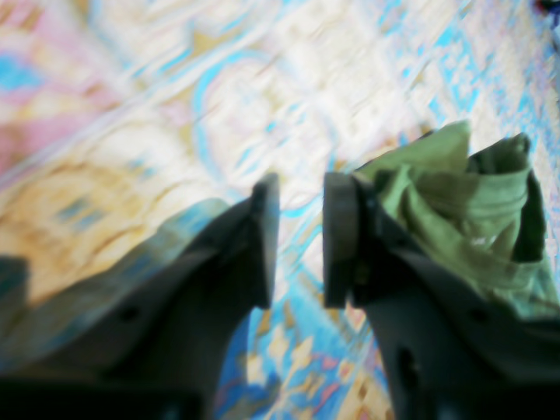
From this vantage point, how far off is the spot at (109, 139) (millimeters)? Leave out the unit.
122
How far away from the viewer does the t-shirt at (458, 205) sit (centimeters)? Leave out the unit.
18.9
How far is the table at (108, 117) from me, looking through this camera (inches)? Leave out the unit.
4.8
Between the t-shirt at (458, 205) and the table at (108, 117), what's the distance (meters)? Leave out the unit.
0.189
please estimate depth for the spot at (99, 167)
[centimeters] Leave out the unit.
11.9
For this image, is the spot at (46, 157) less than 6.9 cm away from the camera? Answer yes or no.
no
